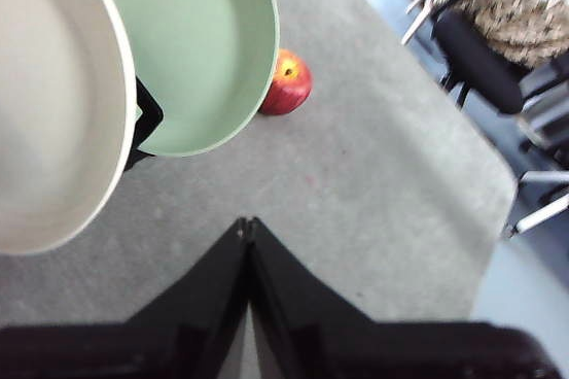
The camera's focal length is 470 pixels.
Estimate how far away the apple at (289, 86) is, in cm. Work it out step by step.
Actual span ≈ 7.2 cm
Edges: (280, 113), (299, 57)
Apparent span = sqrt((299 - 280)^2 + (113 - 57)^2) = 59 px
Depth = focal length * actual span / apparent span = 470 * 7.2 / 59 = 57.4 cm
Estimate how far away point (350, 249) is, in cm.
52.5
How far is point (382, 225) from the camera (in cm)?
57.7
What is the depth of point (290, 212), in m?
0.506
